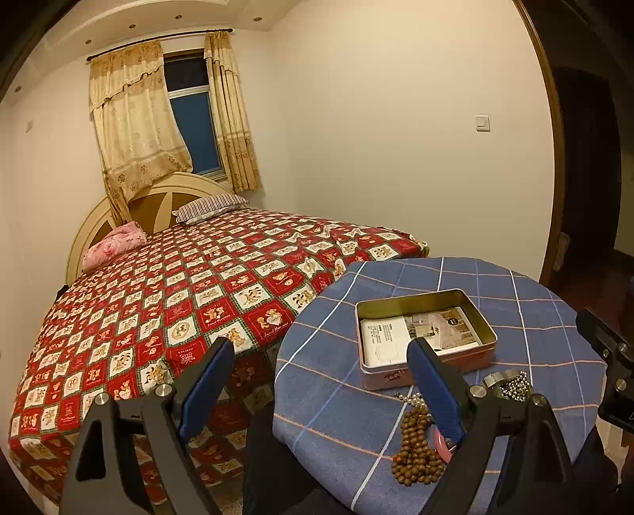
**Question:** Depth to point <359, 79>, please. I need it in metres. Tell me briefly.
**Answer:** Maybe 1.4 metres.

**Question:** Point <366, 204>: less than 0.9 metres from camera? Write 1 for yes and 0 for no.
**Answer:** 0

**Question:** Depth-wise, which is further back, point <303, 163> or point <128, 166>? Answer in a sentence.
**Answer:** I'd go with point <303, 163>.

